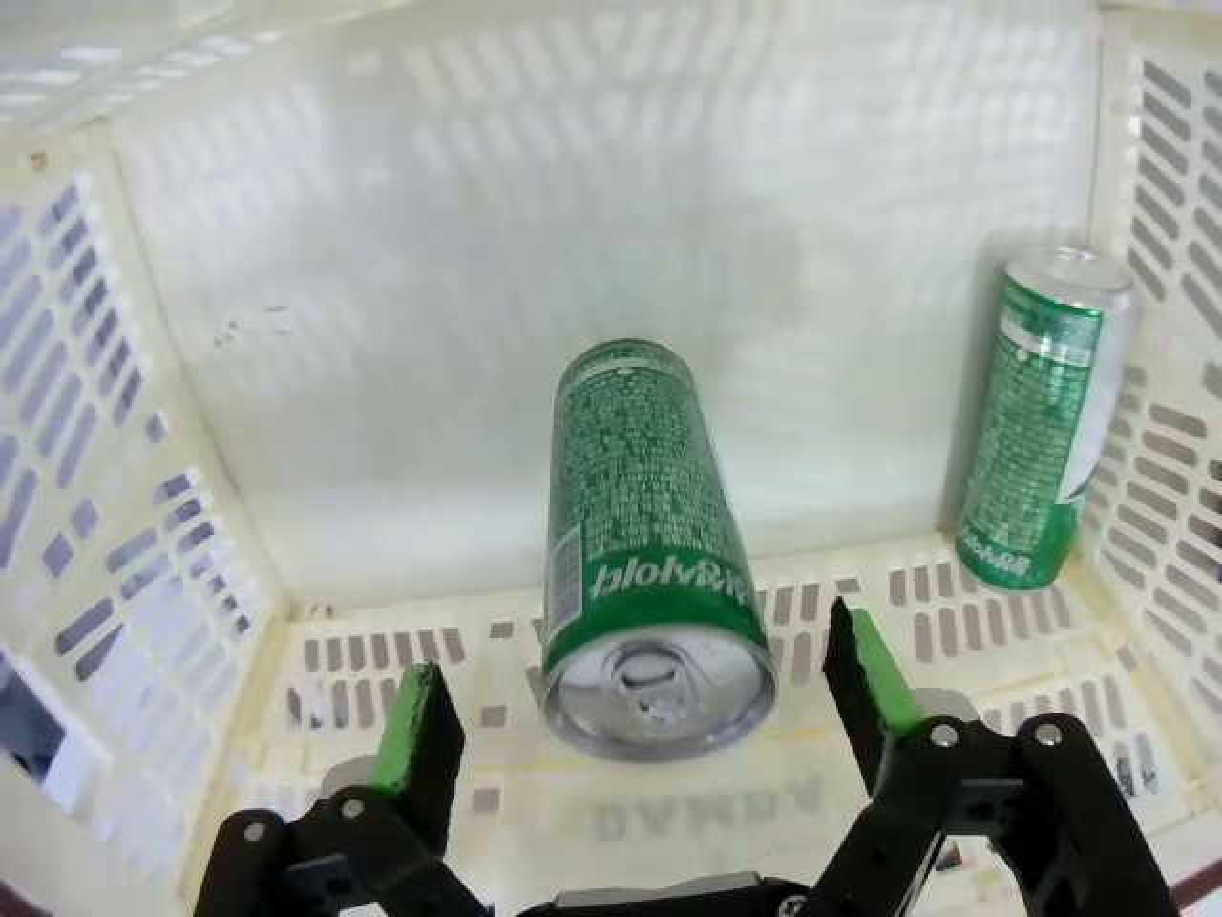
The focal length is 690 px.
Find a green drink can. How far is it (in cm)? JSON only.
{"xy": [659, 673], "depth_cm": 14.0}
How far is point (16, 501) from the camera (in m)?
0.14
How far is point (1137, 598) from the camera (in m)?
0.21
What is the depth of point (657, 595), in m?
0.14
